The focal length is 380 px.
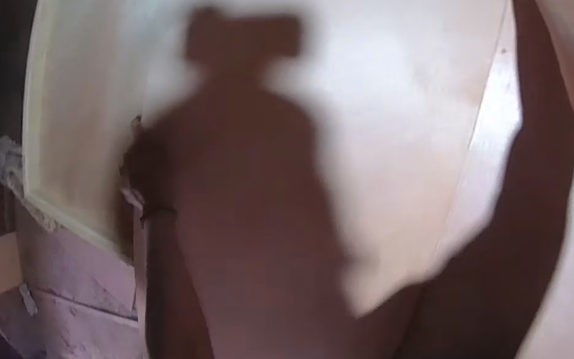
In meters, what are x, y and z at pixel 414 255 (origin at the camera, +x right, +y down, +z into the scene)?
(0.163, 0.103, 0.470)

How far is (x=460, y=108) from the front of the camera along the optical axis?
0.412m

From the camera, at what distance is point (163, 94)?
522 millimetres

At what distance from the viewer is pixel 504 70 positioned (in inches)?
15.08

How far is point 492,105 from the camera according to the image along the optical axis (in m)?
0.397

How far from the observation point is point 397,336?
0.512 metres

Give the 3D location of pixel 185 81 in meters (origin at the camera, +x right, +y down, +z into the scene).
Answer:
(-0.147, -0.132, 0.509)

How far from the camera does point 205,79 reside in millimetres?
504

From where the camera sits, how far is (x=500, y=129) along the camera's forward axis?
0.401 m

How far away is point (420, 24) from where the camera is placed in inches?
15.91

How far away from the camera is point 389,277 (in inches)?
19.04
